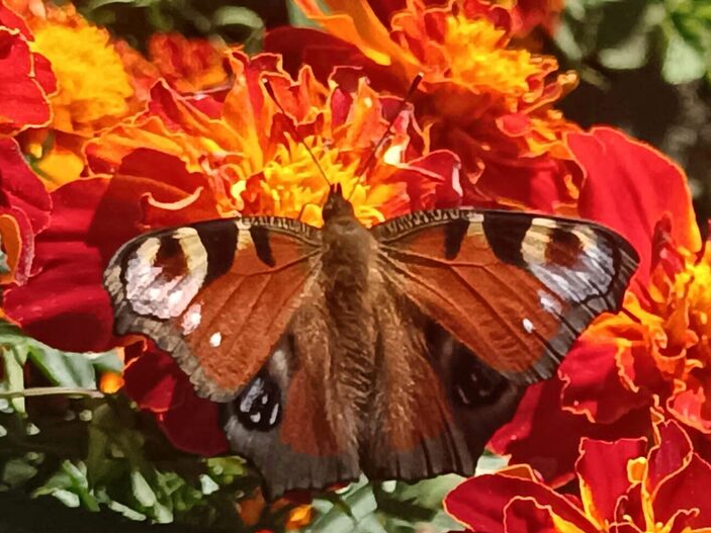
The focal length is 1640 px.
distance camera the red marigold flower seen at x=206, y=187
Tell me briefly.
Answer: 16.6 cm from the camera.
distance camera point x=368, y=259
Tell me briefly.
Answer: 16.4 cm from the camera.
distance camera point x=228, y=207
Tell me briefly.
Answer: 16.6 cm from the camera.
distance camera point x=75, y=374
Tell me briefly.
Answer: 18.3 cm from the camera.
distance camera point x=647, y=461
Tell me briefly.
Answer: 17.0 cm from the camera.
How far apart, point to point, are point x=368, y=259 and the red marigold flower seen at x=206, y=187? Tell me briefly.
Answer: My estimate is 1.8 cm.
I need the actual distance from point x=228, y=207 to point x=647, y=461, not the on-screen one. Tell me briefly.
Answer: approx 5.0 cm
